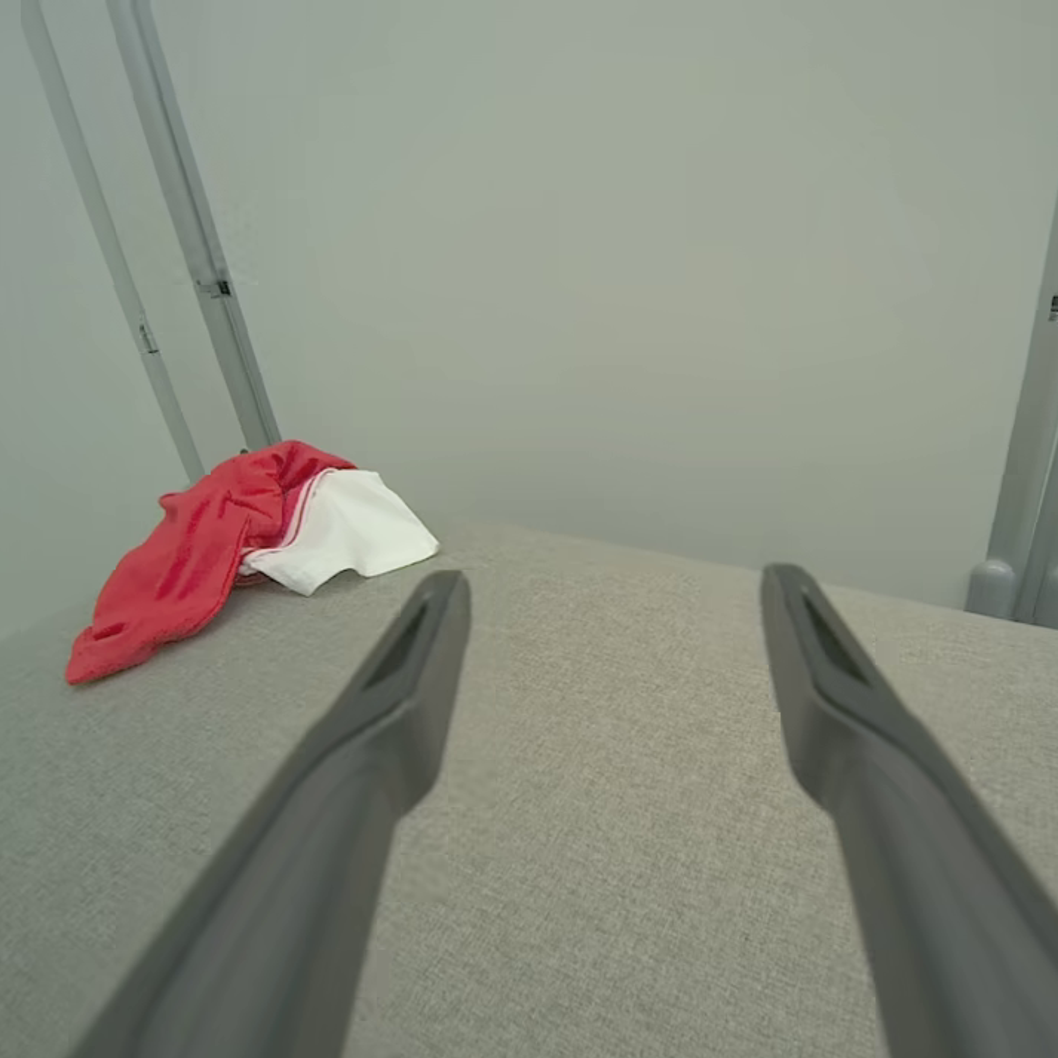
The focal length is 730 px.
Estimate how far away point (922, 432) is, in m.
0.633
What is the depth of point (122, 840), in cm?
31.3
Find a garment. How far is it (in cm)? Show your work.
Location: (230, 514)
Opposite edges: (71, 682), (295, 440)
Size in the image = sqrt((295 - 71)^2 + (682 - 440)^2) = 330 px
Real size ≈ 23.1 cm
Depth = focal length * real size / size in the image = 730 * 23.1 / 330 = 51.1 cm
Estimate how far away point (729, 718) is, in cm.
33.6
